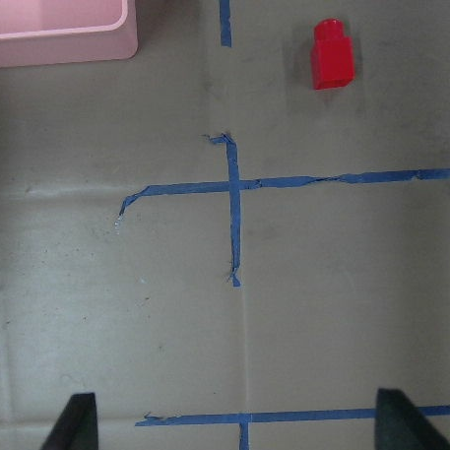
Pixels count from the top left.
**The red block: lateral and vertical shift needed to align the TCP?
[A] 0.106 m to the left, 0.195 m up [B] 0.106 m to the left, 0.195 m down [C] 0.106 m to the right, 0.195 m down [D] 0.106 m to the right, 0.195 m up**
[D]

**How far ahead of the fingertips is the red block, measured along the gripper's pointing direction?
[A] 0.146 m [B] 0.077 m [C] 0.041 m [D] 0.276 m**
[D]

